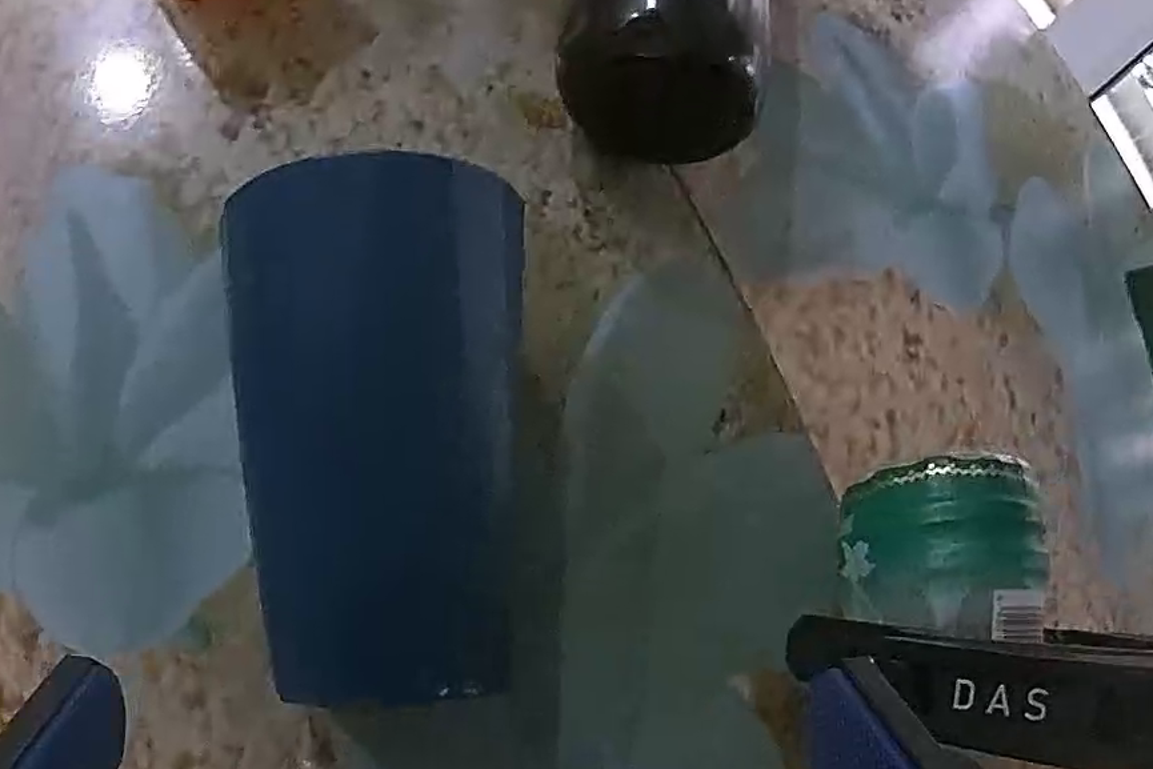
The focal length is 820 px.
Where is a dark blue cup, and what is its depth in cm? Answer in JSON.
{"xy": [372, 269], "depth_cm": 16.1}
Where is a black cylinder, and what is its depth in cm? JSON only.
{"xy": [661, 59], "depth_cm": 20.9}
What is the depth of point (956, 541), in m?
0.179
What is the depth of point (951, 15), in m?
0.338
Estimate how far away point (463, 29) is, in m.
0.267
